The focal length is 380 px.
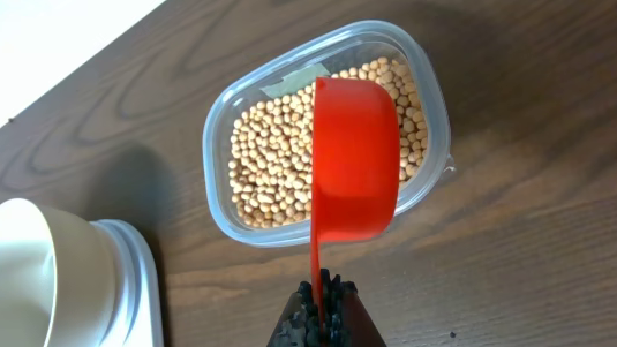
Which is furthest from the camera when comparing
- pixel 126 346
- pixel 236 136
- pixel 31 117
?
pixel 31 117

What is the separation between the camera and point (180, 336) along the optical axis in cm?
34.0

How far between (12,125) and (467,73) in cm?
66.2

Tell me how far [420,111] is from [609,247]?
12.8 cm

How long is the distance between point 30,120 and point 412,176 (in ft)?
1.972

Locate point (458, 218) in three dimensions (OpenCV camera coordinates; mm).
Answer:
(98, 30, 243)

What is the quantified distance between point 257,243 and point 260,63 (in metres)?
0.192

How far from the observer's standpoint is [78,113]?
19.55 inches

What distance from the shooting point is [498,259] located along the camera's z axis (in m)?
0.227

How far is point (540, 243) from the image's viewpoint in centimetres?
21.8

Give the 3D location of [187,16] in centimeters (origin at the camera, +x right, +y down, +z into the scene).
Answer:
(-13.5, -17.5, 42.3)

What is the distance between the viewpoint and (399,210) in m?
0.199

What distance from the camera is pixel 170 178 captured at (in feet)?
1.269

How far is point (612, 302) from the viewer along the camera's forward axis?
0.644 feet

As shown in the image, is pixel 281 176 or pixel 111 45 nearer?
pixel 281 176

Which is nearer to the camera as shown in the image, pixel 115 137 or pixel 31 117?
pixel 115 137

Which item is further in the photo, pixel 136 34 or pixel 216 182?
pixel 136 34

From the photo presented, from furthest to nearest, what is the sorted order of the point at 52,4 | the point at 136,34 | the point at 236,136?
the point at 136,34
the point at 52,4
the point at 236,136

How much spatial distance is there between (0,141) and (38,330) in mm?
382

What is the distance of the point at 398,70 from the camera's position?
22.9cm

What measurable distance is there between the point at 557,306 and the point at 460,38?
184mm

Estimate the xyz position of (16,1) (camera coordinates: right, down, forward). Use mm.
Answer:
(-312, -184, 406)

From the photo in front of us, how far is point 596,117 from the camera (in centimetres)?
21.7
